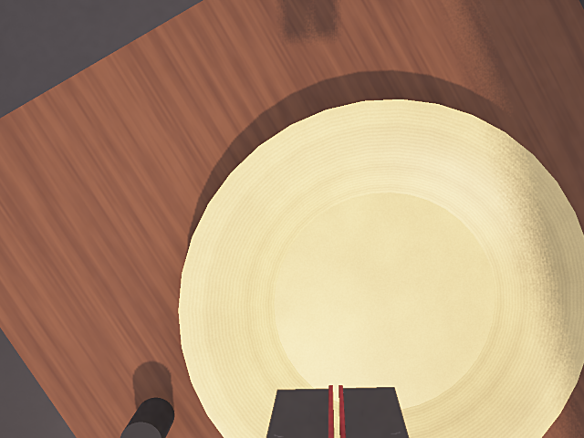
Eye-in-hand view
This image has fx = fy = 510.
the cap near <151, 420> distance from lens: 21.3 cm
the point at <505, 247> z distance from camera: 21.9 cm
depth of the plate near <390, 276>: 22.4 cm
